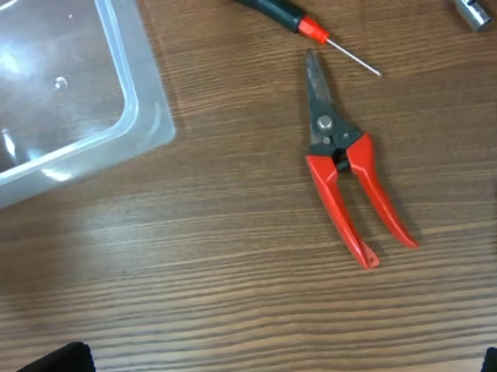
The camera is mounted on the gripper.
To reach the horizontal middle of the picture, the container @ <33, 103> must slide right.
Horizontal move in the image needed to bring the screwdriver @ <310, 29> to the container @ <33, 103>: left.
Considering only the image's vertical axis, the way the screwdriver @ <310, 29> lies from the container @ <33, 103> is up.
